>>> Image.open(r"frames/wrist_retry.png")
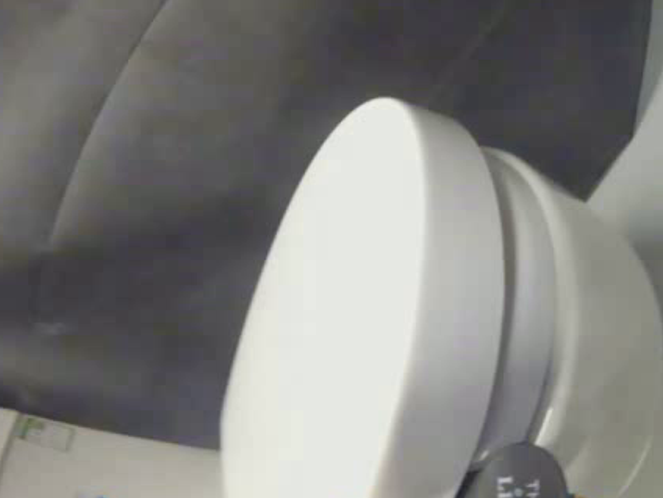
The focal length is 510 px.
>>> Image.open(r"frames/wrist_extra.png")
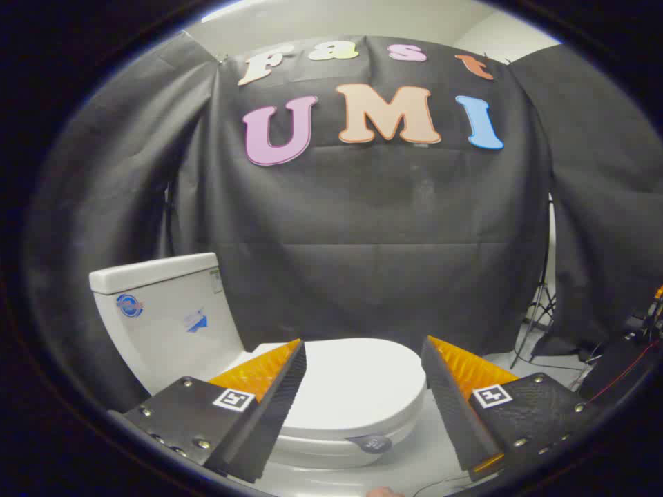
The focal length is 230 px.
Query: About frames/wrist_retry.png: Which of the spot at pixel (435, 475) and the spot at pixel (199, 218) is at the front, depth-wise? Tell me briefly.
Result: The spot at pixel (435, 475) is nearer the lens.
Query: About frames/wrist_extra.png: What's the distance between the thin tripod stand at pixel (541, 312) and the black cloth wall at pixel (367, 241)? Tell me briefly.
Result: I get 0.88 m.
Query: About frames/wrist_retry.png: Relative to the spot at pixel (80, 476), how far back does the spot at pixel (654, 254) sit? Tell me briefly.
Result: The spot at pixel (654, 254) is 0.09 m farther back.
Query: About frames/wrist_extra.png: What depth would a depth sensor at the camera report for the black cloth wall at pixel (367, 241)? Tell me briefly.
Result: 0.70 m from the camera.
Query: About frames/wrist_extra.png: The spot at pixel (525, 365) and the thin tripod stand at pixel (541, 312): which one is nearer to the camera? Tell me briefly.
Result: The spot at pixel (525, 365) is in front.
